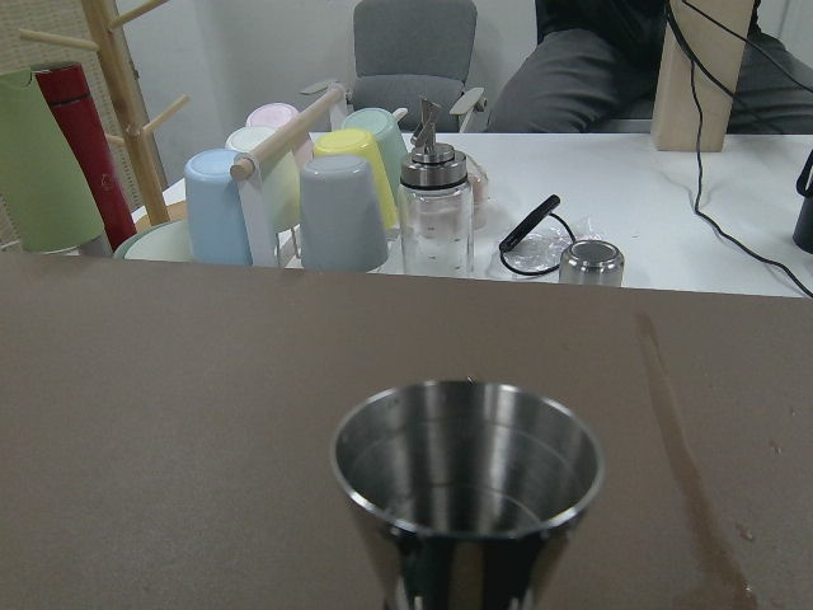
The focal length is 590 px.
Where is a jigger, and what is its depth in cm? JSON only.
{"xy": [466, 477], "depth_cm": 21.1}
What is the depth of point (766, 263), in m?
0.61
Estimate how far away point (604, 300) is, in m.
0.38
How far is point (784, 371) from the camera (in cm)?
31.3
